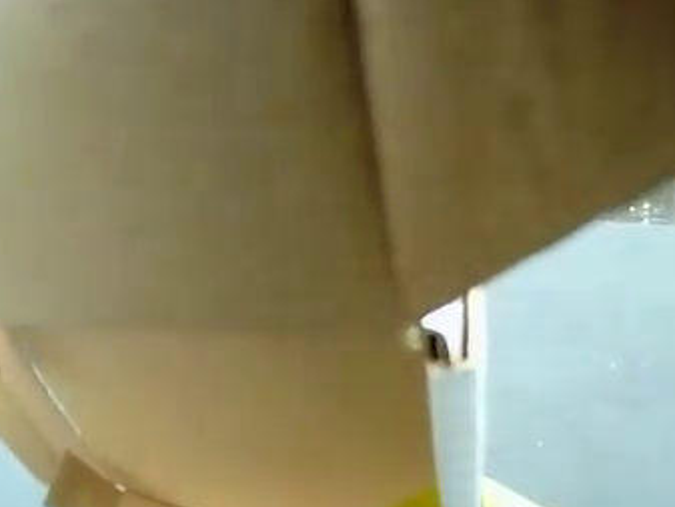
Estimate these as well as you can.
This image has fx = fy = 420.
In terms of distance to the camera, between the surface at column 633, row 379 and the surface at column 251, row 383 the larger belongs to the surface at column 633, row 379.
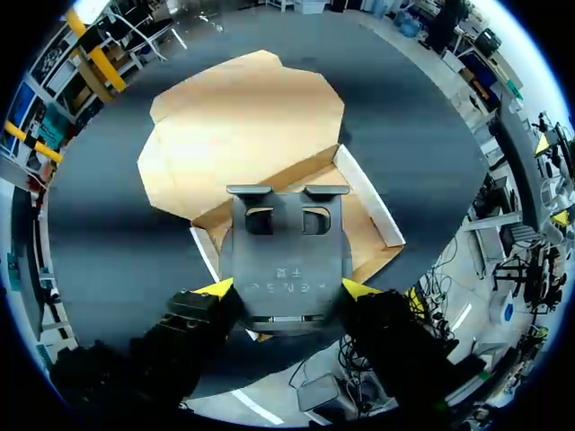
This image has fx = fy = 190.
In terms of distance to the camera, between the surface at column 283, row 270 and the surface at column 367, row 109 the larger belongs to the surface at column 367, row 109.
